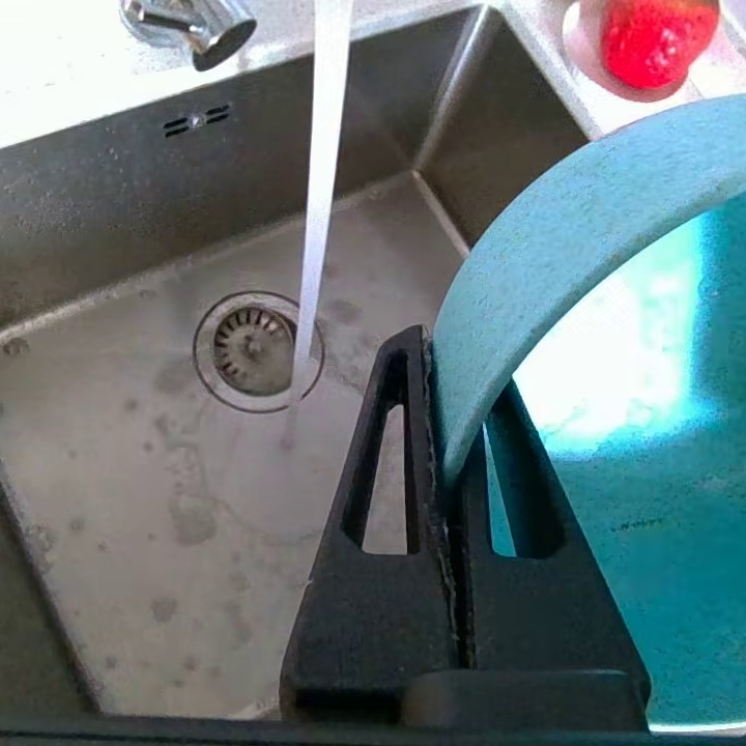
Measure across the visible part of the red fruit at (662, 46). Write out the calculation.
True size ~ 7.7 cm
Edge pixels: (599, 46), (709, 46)
Apparent size = 709 - 599 = 110 px
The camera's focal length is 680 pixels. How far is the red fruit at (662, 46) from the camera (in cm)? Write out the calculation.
Distance from the camera = focal length * true size / apparent size = 680 * 7.7 / 110 = 47.6 cm
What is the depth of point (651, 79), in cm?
49.4
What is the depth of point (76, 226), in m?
0.505
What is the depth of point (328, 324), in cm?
63.5
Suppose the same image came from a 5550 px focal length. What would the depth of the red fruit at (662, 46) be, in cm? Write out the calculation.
Distance from the camera = focal length * true size / apparent size = 5550 * 7.7 / 110 = 388.5 cm
